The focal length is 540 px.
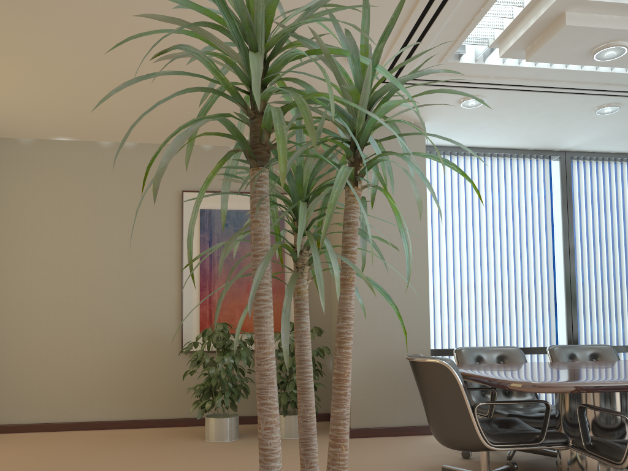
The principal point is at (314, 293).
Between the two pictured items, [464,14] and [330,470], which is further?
[464,14]

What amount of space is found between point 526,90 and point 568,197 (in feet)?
6.76

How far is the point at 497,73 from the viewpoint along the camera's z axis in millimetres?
4324

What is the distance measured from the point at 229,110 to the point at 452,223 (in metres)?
2.79

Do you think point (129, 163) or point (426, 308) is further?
point (129, 163)

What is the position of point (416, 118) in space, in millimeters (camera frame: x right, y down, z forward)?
(996, -1690, 5243)

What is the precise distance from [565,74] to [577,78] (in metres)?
0.15

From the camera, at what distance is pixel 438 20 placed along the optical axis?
3533mm

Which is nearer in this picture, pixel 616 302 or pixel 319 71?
pixel 319 71

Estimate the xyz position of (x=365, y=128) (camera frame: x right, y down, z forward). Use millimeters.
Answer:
(117, -372, 1224)

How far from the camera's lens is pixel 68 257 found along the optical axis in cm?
566

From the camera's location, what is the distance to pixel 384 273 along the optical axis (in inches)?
204

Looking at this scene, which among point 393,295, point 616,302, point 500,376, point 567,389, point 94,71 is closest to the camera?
point 567,389

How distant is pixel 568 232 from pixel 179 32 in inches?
231

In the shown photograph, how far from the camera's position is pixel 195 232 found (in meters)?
5.85

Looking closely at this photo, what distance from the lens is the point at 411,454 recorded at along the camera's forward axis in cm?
436

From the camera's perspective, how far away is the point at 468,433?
300cm

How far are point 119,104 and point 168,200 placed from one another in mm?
1236

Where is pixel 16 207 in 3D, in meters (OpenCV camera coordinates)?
(-3.09, -0.89, 5.61)

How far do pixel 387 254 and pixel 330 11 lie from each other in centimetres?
408

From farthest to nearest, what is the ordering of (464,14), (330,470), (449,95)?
1. (449,95)
2. (464,14)
3. (330,470)

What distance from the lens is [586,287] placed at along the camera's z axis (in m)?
6.32

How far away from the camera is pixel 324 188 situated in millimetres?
1374
